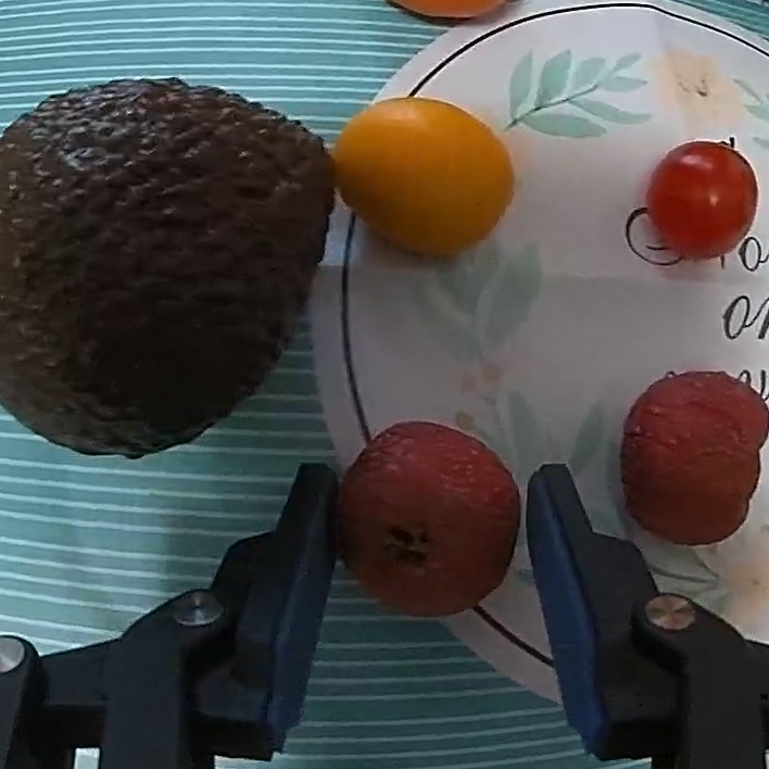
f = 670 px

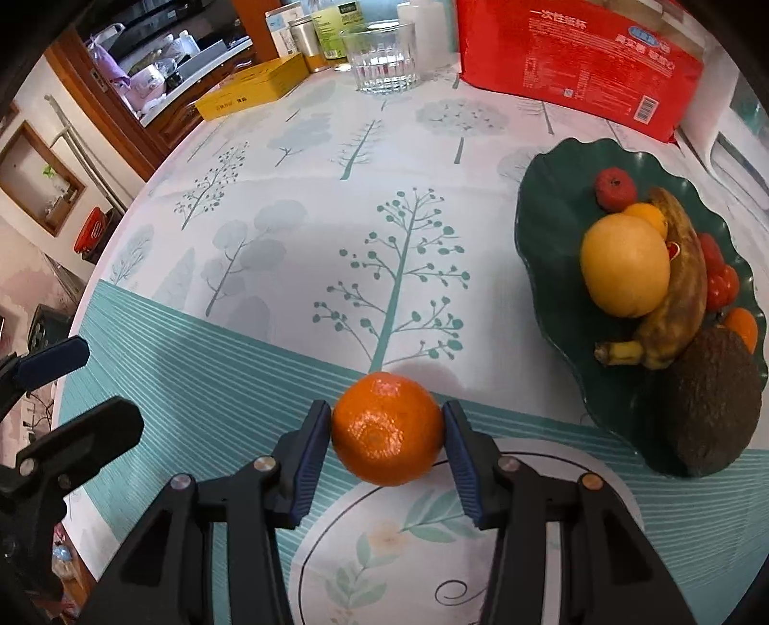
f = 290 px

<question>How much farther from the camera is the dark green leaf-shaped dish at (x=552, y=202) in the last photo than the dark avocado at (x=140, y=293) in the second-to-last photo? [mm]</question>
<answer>62</answer>
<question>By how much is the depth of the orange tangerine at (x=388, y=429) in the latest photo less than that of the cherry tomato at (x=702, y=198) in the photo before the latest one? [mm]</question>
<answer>42</answer>
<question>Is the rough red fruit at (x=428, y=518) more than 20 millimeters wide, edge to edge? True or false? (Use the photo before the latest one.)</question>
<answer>true</answer>
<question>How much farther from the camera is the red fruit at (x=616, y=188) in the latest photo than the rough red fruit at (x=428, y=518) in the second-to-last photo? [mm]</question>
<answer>25</answer>
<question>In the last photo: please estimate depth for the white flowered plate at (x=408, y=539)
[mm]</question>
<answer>114</answer>
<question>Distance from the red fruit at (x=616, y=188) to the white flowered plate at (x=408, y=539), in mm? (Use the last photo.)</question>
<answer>236</answer>
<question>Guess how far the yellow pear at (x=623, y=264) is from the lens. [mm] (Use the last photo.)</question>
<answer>96</answer>
